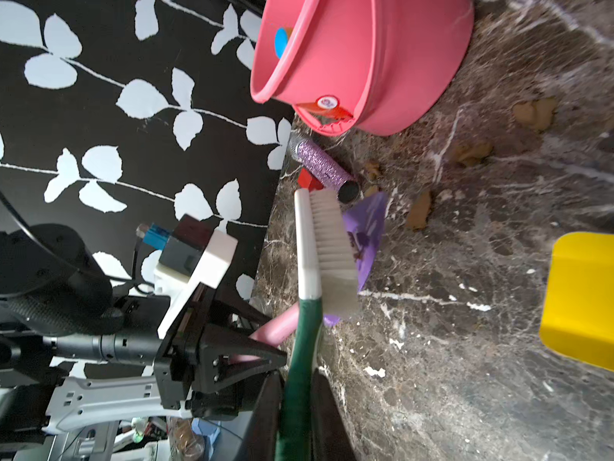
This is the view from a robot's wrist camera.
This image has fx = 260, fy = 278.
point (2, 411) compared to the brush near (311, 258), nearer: the brush near (311, 258)
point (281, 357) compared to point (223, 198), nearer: point (281, 357)
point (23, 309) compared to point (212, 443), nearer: point (23, 309)
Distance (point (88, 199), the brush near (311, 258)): 26.8in
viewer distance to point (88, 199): 22.3in
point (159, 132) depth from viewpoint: 24.3in
